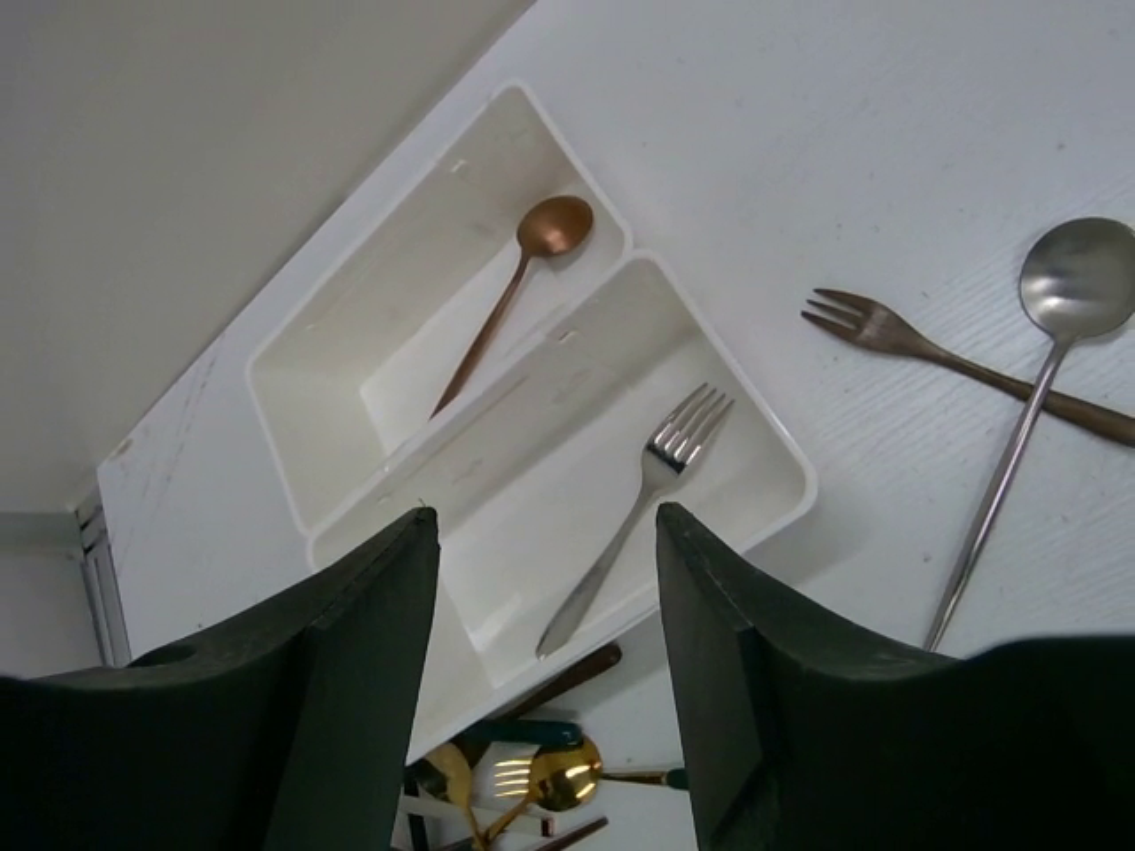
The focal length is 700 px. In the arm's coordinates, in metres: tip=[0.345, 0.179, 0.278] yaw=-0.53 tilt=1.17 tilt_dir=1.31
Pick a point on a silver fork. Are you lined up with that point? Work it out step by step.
Silver fork: pixel (680, 438)
Spot straight below the gripper: (827, 554)
Offset right in the image ≈ -0.070 m
Offset up in the image ≈ 0.067 m
Image right, in the arm's axes = (cos(yaw), sin(yaw)) = (cos(-0.53), sin(-0.53)) = (0.863, -0.506)
Image up, in the arm's axes = (-sin(yaw), cos(yaw)) = (0.506, 0.863)
Move = offset right · image right + offset up · image up = -0.070 · (0.863, -0.506) + 0.067 · (0.506, 0.863) = (-0.027, 0.093) m
New position = tip + move = (0.345, 0.179) + (-0.027, 0.093) = (0.318, 0.272) m
Length of the move = √((-0.027)² + 0.093²) = 0.097 m
Lined up (within 0.02 m)? 0.097 ≥ 0.02, so no
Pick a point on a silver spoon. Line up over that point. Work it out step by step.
Silver spoon: pixel (1077, 275)
Spot straight below the gripper: (827, 554)
Offset right in the image ≈ 0.122 m
Offset up in the image ≈ 0.117 m
Image right, in the arm's axes = (cos(yaw), sin(yaw)) = (cos(-0.53), sin(-0.53)) = (0.863, -0.506)
Image up, in the arm's axes = (-sin(yaw), cos(yaw)) = (0.506, 0.863)
Move = offset right · image right + offset up · image up = 0.122 · (0.863, -0.506) + 0.117 · (0.506, 0.863) = (0.164, 0.039) m
New position = tip + move = (0.345, 0.179) + (0.164, 0.039) = (0.509, 0.218) m
Length of the move = √(0.164² + 0.039²) = 0.169 m
Already lined up (within 0.02 m)? 0.169 ≥ 0.02, so no
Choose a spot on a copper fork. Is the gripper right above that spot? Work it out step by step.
Copper fork: pixel (864, 323)
Spot straight below the gripper: (827, 554)
Offset right in the image ≈ 0.031 m
Offset up in the image ≈ 0.115 m
Image right, in the arm's axes = (cos(yaw), sin(yaw)) = (cos(-0.53), sin(-0.53)) = (0.863, -0.506)
Image up, in the arm's axes = (-sin(yaw), cos(yaw)) = (0.506, 0.863)
Move = offset right · image right + offset up · image up = 0.031 · (0.863, -0.506) + 0.115 · (0.506, 0.863) = (0.085, 0.084) m
New position = tip + move = (0.345, 0.179) + (0.085, 0.084) = (0.430, 0.263) m
Length of the move = √(0.085² + 0.084²) = 0.120 m
Lined up (within 0.02 m)? 0.120 ≥ 0.02, so no
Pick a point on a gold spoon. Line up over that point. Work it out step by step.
Gold spoon: pixel (557, 780)
Spot straight below the gripper: (827, 554)
Offset right in the image ≈ -0.164 m
Offset up in the image ≈ -0.125 m
Image right, in the arm's axes = (cos(yaw), sin(yaw)) = (cos(-0.53), sin(-0.53)) = (0.863, -0.506)
Image up, in the arm's axes = (-sin(yaw), cos(yaw)) = (0.506, 0.863)
Move = offset right · image right + offset up · image up = -0.164 · (0.863, -0.506) + (-0.125) · (0.506, 0.863) = (-0.205, -0.025) m
New position = tip + move = (0.345, 0.179) + (-0.205, -0.025) = (0.140, 0.154) m
Length of the move = √((-0.205)² + (-0.025)²) = 0.207 m
Already lined up (within 0.02 m)? 0.207 ≥ 0.02, so no
